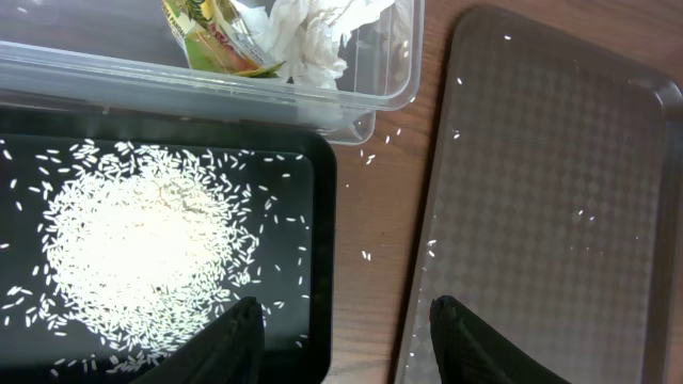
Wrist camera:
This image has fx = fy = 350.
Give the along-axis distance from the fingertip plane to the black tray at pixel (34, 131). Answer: The black tray at pixel (34, 131): 159 mm.
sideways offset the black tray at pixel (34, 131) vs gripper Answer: Looks like 213 mm left.
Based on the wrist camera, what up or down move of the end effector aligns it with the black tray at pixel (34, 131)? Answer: Looks like 6 mm up.
